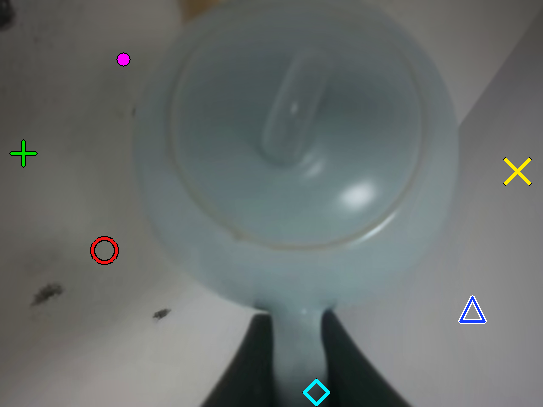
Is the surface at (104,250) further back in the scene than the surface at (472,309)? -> Nope
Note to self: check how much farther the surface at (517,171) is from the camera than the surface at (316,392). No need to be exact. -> My estimate is 33 centimeters.
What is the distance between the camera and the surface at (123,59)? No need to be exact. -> That's 18 centimeters.
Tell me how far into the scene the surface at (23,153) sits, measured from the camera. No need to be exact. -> 17 centimeters or so.
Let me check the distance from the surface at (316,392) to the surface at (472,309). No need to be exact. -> 36 centimeters
